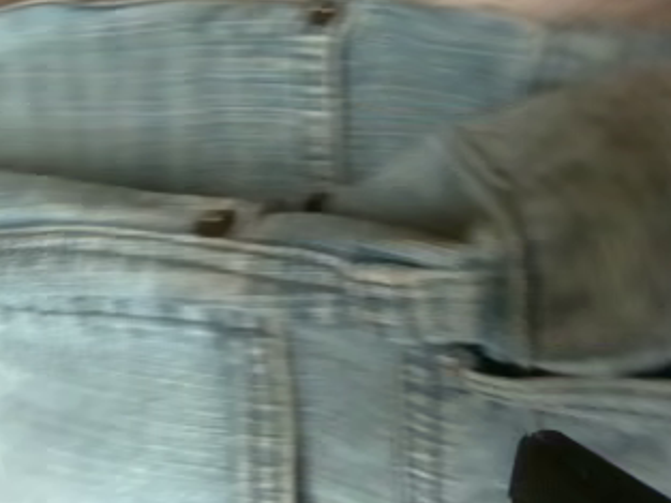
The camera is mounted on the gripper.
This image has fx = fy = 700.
Query: Depth reading at point (170, 441)?
(a) 12.1 centimeters
(b) 22.1 centimeters
(c) 40.5 centimeters
Result: b
Query: How far is point (442, 163) from me, looking through this camera?
(a) 19.0 centimeters
(b) 106.3 centimeters
(c) 59.9 centimeters
(d) 33.8 centimeters
Result: a
Query: How far does point (71, 157) lie from the point of view of this shot?
(a) 11.0 centimeters
(b) 22.2 centimeters
Result: b
Query: Estimate the distance from the camera to point (378, 95).
(a) 7.3 centimeters
(b) 19.3 centimeters
(c) 11.9 centimeters
Result: b
Query: Can you tell how far point (442, 497) is from the camera?
(a) 51.9 centimeters
(b) 20.5 centimeters
(c) 32.6 centimeters
Result: b
